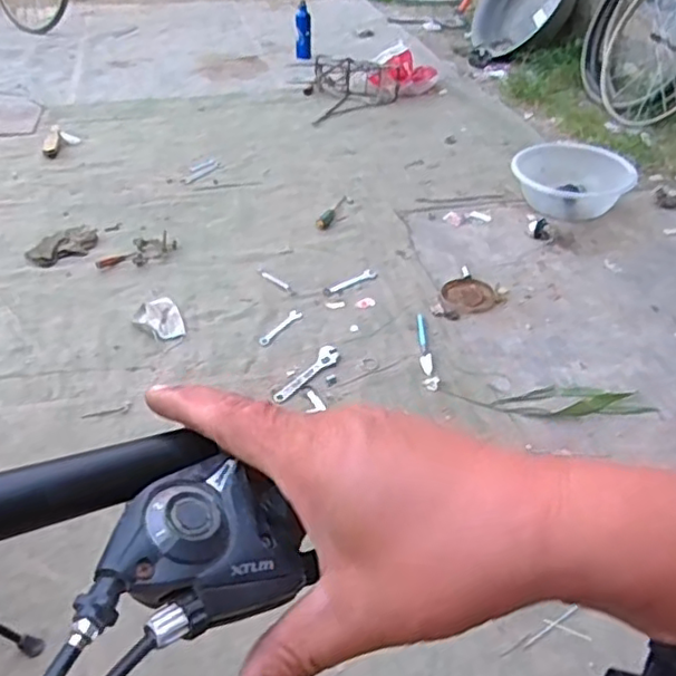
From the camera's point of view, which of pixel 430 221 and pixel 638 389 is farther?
pixel 430 221

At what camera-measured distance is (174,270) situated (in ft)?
5.38

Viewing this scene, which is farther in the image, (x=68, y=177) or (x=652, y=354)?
(x=68, y=177)

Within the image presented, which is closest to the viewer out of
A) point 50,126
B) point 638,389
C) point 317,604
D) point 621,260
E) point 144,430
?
point 317,604

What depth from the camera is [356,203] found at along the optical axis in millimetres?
1943

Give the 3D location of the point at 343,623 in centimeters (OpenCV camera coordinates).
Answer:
(0.2, 9.6, 23.2)

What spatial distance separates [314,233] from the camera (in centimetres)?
181.1

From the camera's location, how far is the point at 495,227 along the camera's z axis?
180.3cm

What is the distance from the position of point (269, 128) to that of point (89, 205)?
0.73 metres

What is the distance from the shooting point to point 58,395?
51.56 inches

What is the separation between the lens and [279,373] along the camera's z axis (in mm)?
1396

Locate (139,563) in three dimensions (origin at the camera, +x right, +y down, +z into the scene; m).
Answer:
(-0.065, 0.074, 0.225)

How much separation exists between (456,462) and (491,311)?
1.34 metres

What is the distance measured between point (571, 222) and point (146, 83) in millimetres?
1640

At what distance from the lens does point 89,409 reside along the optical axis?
4.214 ft

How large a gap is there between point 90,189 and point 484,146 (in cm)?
124.3

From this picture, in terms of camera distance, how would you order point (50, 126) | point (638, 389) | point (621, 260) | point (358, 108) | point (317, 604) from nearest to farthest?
point (317, 604) → point (638, 389) → point (621, 260) → point (50, 126) → point (358, 108)

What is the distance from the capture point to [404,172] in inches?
83.61

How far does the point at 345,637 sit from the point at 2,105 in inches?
99.78

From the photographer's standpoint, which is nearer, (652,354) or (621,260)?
(652,354)

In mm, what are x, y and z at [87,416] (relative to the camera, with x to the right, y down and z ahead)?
(-464, 146, 1274)

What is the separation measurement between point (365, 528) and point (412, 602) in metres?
0.03

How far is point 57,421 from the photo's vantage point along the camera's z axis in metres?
1.26
